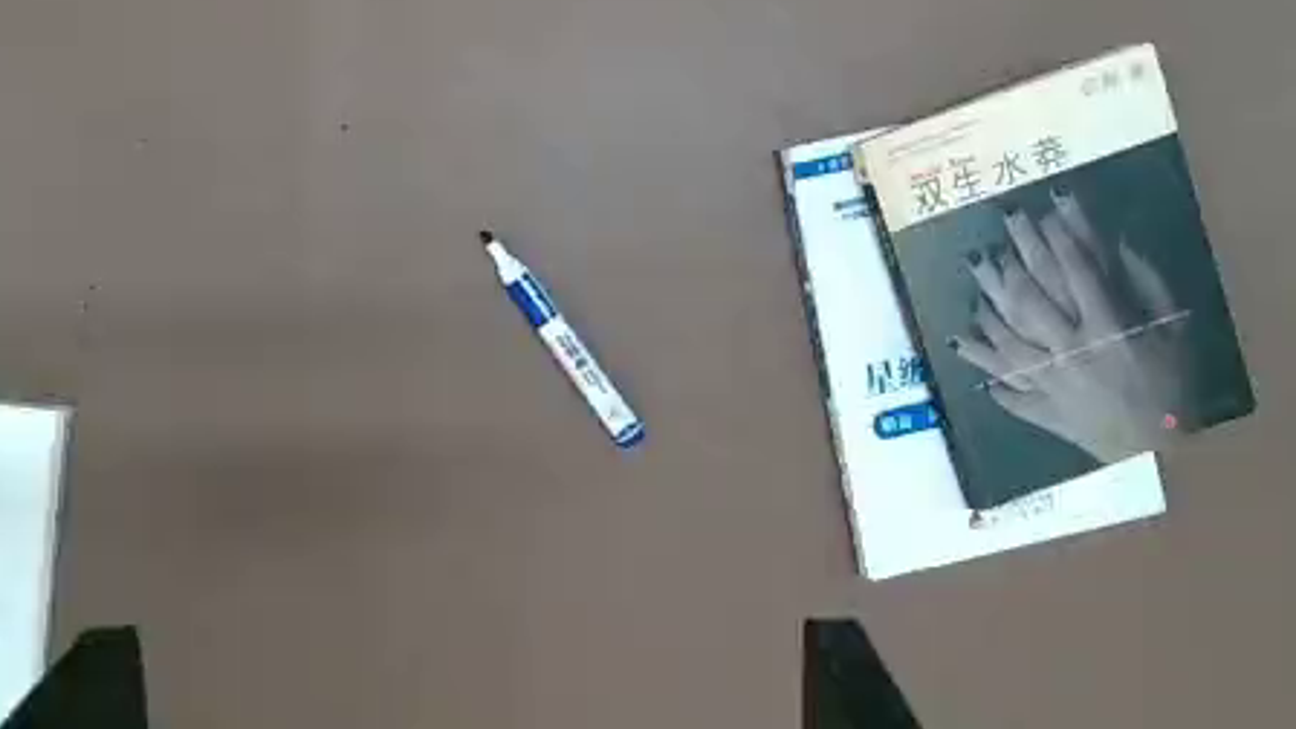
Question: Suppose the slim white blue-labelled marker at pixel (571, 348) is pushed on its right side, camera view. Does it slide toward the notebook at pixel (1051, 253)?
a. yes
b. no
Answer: b

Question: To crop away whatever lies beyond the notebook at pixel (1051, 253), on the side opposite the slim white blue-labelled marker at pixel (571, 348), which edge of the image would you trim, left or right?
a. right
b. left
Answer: a

